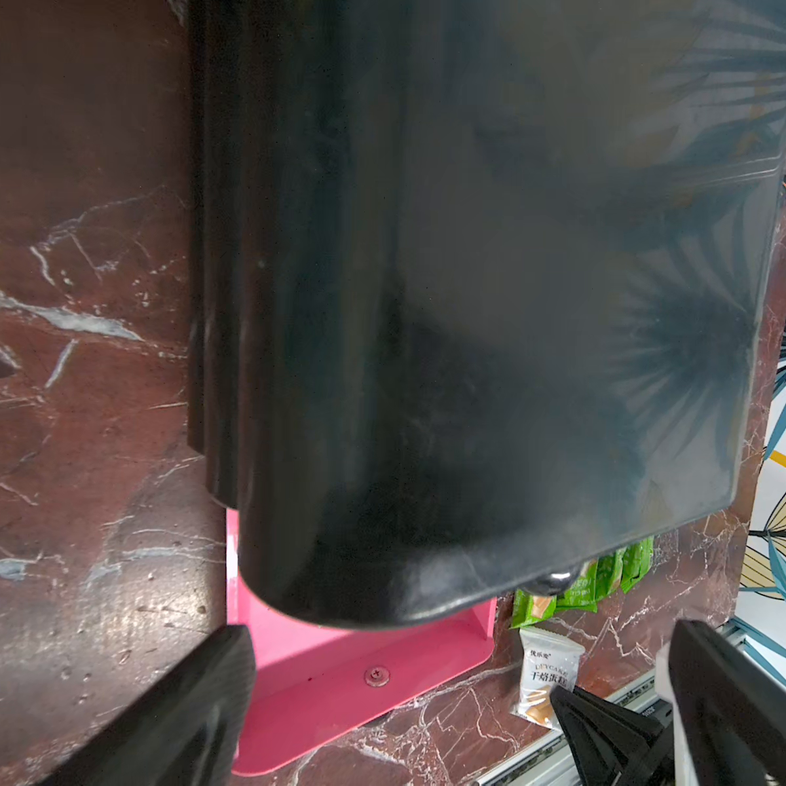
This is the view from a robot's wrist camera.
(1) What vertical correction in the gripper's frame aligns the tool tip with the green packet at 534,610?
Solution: down by 24.0 cm
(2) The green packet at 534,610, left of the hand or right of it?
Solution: right
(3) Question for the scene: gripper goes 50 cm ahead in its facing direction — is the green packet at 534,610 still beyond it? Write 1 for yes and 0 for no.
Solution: 0
